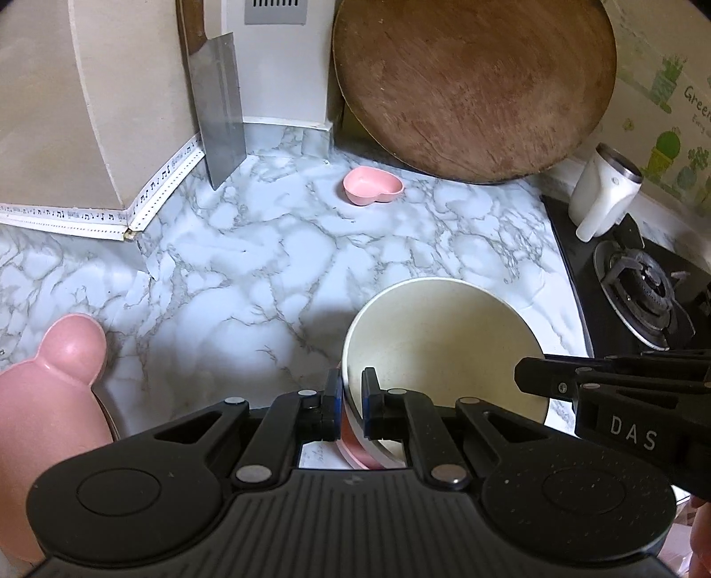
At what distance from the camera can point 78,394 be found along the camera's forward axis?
0.580 feet

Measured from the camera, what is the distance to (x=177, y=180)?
0.315m

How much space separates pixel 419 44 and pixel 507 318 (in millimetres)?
324

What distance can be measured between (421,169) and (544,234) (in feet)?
0.676

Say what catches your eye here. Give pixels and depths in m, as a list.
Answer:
- cream bowl [444,342]: 0.194 m

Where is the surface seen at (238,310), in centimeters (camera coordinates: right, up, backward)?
(-10.5, -1.3, -29.4)

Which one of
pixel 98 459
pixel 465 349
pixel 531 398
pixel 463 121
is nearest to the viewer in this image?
pixel 98 459

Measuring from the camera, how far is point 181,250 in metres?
0.329

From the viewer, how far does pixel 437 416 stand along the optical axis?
87mm

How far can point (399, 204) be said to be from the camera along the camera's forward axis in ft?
1.350

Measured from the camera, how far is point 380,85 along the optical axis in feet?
1.137

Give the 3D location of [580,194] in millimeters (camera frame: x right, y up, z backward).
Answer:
(345, 152, -398)

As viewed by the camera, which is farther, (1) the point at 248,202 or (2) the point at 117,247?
(1) the point at 248,202

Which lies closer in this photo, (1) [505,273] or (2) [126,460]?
(2) [126,460]

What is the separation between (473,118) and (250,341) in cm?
38.0

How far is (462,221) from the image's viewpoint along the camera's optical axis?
0.408m

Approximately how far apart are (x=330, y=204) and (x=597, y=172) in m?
0.380

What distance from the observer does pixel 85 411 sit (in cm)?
17.1
